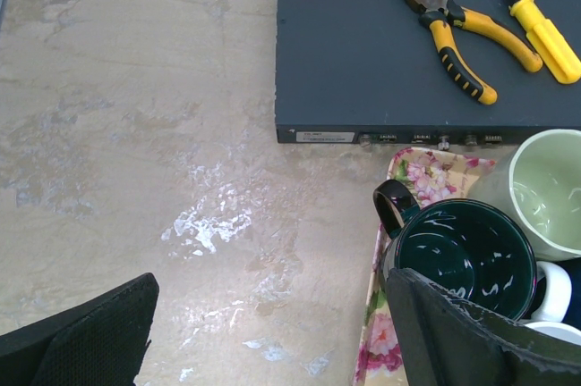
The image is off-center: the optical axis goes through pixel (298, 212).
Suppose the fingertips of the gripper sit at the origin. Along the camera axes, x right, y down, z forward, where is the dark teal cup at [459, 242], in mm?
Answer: [134, -2, 152]
